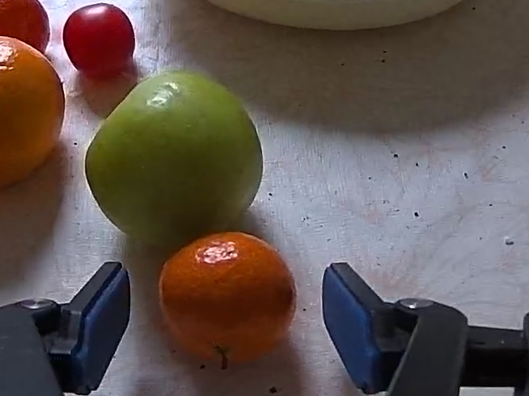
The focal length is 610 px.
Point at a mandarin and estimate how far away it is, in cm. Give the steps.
Pixel: (227, 295)
Opposite edges: (161, 313), (293, 284)
Span in pixels = sqrt((293 - 161)^2 + (313 - 284)^2) = 135 px
Physical span: about 3.6 cm
Distance = focal length * physical span / span in pixels = 610 * 3.6 / 135 = 16.3 cm
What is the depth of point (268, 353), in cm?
16.7
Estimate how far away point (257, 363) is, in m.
0.165
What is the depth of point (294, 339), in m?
0.169
